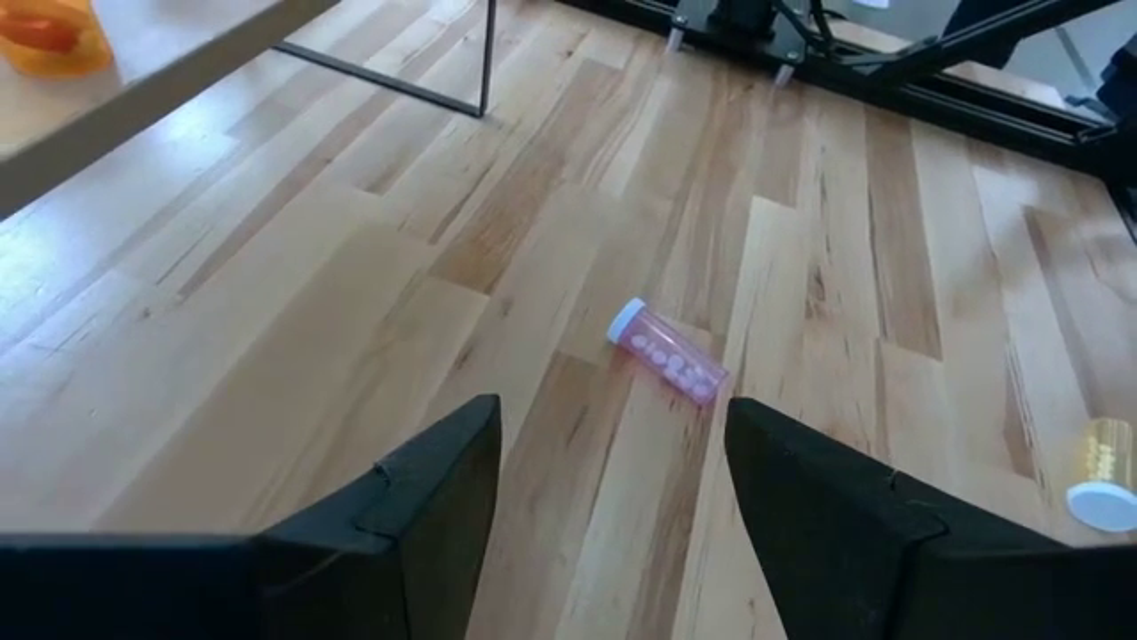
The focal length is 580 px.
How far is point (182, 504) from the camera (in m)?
0.227
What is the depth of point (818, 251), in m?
0.389
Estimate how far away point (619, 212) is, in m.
0.379
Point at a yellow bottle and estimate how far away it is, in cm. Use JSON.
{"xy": [1098, 498], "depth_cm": 28.2}
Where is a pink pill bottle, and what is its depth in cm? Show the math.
Location: (642, 331)
Opposite edges: (619, 315), (717, 395)
Span in the image = √((717 − 619)² + (395 − 315)²) = 127 px
Real span ≈ 6.4 cm
Depth = focal length × real span ÷ span in the image = 580 × 6.4 ÷ 127 = 29.2 cm
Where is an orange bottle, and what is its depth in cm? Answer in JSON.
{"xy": [54, 41], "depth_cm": 14.5}
